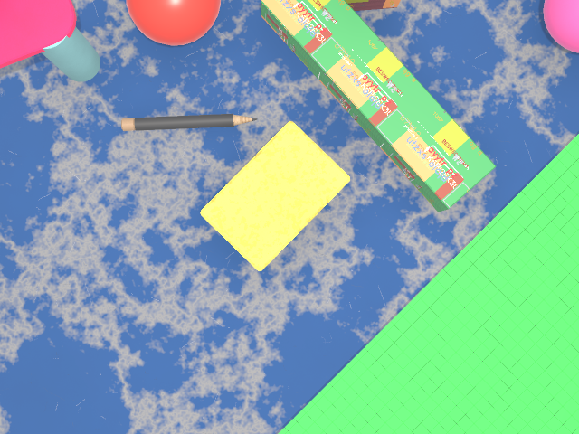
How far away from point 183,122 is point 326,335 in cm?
19.5

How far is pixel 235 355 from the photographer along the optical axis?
576 mm

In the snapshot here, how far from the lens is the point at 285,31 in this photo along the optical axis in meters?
0.561

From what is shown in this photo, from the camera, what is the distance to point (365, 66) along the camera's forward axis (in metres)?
0.554

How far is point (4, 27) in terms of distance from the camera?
491 mm

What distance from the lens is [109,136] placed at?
58.3cm

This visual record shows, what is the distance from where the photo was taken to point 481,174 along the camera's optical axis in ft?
1.810

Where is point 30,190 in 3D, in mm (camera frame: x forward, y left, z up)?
(579, 200, 21)

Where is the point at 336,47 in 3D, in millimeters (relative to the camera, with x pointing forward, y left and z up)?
(554, -35, 123)

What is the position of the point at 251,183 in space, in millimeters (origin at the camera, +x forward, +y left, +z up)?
(553, 27, 24)

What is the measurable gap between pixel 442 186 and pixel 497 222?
693mm

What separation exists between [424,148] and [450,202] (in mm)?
43

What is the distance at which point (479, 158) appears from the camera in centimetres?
55.2

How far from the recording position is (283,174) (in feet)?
1.818

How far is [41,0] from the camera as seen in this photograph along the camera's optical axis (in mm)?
493
